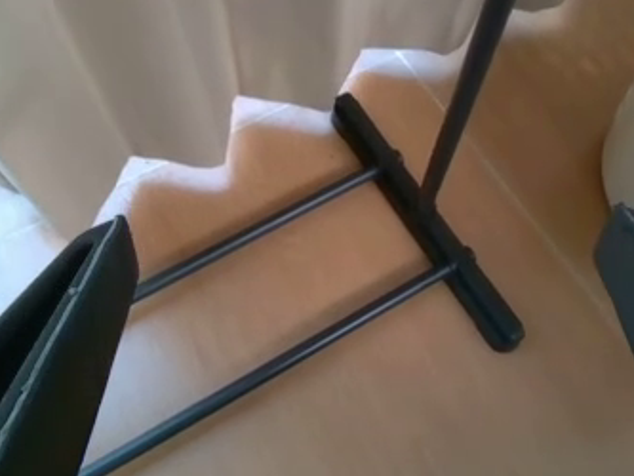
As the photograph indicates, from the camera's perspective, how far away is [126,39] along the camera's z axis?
604 mm

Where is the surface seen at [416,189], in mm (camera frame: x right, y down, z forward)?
(126, -62, 801)

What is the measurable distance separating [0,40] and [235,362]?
0.410 meters

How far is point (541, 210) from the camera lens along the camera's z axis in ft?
2.746

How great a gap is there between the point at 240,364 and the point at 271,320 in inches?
2.53

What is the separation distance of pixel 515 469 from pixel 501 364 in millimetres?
121

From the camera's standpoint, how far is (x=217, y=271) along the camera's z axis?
78.5 cm

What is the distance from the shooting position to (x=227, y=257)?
79.3cm

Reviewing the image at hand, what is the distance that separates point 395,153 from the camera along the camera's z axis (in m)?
0.830

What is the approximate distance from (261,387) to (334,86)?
1.319ft

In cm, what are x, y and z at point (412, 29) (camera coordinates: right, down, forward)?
(13.2, -29.0, 87.6)

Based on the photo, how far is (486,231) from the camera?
823 millimetres

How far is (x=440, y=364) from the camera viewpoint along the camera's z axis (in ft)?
2.429

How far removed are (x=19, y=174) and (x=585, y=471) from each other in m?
0.681

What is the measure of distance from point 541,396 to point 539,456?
0.224ft

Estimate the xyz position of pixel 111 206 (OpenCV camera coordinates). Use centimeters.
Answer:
(-27.0, -4.1, 82.0)

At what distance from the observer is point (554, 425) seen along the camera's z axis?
2.334 feet

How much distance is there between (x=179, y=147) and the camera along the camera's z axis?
30.25 inches
